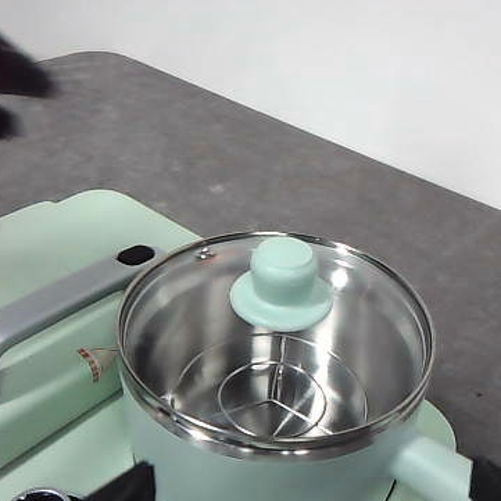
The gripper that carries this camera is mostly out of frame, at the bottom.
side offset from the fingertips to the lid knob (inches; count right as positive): -0.6
